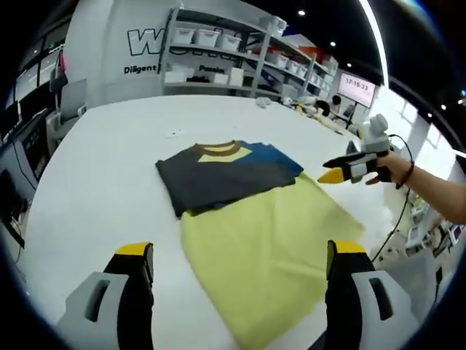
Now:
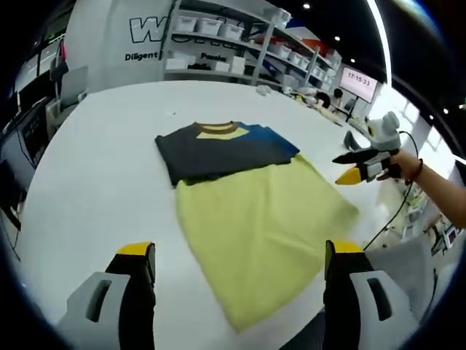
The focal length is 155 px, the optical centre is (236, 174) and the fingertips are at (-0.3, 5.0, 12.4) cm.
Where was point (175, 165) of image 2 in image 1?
[178, 194]
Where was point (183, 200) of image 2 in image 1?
[189, 232]
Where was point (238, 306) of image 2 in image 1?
[247, 331]
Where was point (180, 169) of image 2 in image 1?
[184, 199]
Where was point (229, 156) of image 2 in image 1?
[233, 181]
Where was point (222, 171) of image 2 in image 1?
[226, 199]
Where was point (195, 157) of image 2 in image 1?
[198, 185]
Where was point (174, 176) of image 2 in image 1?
[178, 207]
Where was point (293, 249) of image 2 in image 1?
[300, 275]
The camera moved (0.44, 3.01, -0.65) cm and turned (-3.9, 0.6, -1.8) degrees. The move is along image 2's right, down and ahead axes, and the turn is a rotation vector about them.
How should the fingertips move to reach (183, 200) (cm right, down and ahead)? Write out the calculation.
Match in image 1: (189, 232)
Lens distortion: too large to triangulate
Estimated depth ~ 22.5 cm
Right of the camera ~ -8.0 cm
Down from the camera ~ 3.8 cm
Offset = (right, down, depth) - fingertips = (-8.0, 3.8, 22.5) - (-0.3, 5.0, 12.4) = (-7.7, -1.2, 10.1) cm
Is that point where the fingertips would close? no
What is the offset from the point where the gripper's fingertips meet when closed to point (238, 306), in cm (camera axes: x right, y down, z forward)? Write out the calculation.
Match in image 1: (247, 331)
Lens distortion: too large to triangulate
Estimated depth ~ 13.3 cm
Right of the camera ~ 0.2 cm
Down from the camera ~ 15.5 cm
Offset = (right, down, depth) - fingertips = (0.2, 15.5, 13.3) - (-0.3, 5.0, 12.4) = (0.5, 10.5, 0.9) cm
Is that point where the fingertips would close? no
